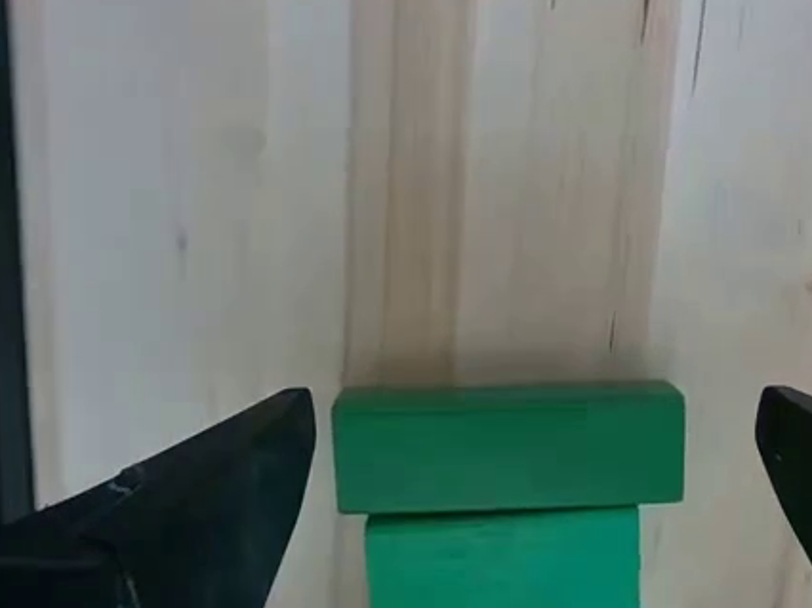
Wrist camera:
### Please say if the green block at x=481, y=576 is on the left or right of the tool. Reply in plain English.
Left, as far as I can tell.

### in the cam frame, jaws up or down toward the green block at x=481, y=576
Reply in plain English.
The gripper should go down.

